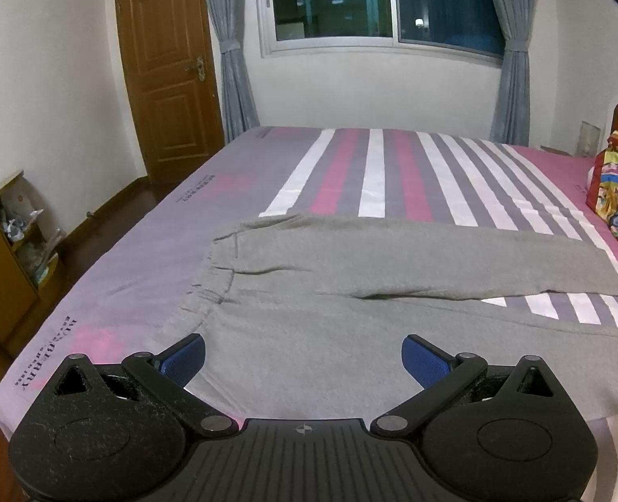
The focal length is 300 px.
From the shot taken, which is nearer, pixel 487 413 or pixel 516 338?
pixel 487 413

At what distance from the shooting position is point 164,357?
0.314ft

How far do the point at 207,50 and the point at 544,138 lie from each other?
2.566 m

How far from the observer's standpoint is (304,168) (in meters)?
0.857

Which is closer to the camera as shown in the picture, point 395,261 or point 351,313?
point 351,313

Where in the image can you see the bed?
(385,176)

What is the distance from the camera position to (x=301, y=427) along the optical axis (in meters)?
0.058

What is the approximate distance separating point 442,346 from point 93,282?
611 mm

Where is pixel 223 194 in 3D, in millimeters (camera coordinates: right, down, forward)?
(-219, -147, 742)

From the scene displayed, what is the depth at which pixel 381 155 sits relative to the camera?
37.13 inches

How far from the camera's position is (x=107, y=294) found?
449mm

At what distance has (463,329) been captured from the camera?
13.99 inches

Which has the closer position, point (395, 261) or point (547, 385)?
point (547, 385)

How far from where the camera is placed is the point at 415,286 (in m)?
0.420

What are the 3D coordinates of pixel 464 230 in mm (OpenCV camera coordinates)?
(316, -45, 552)

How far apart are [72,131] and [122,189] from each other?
2.458 ft

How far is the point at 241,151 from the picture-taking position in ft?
3.455

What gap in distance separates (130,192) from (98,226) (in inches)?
20.84
